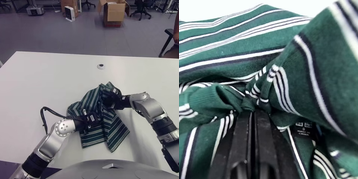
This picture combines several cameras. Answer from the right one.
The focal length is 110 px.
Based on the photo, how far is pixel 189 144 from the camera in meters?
0.064

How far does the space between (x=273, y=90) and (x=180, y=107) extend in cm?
6.2

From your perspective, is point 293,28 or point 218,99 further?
point 293,28

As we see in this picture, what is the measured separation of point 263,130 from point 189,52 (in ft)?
0.320

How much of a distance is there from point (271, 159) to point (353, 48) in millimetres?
59

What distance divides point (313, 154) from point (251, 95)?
6.9cm

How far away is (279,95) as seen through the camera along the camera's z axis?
0.243ft

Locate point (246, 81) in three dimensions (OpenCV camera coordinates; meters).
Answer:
(-0.020, -0.007, 0.097)

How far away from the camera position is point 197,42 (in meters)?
0.110

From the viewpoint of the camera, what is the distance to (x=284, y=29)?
0.327ft

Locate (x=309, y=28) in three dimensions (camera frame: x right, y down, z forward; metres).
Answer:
(0.020, -0.030, 0.061)

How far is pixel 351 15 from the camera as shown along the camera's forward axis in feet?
0.156

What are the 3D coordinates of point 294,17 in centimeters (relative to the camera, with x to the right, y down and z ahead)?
(2.2, -6.2, 10.6)

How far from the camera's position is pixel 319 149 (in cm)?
9.3

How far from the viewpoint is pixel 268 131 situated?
6.4 centimetres

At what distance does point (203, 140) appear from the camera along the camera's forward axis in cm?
6.6

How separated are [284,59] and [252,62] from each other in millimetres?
34

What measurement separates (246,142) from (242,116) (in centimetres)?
2.4

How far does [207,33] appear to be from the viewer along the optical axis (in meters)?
0.117
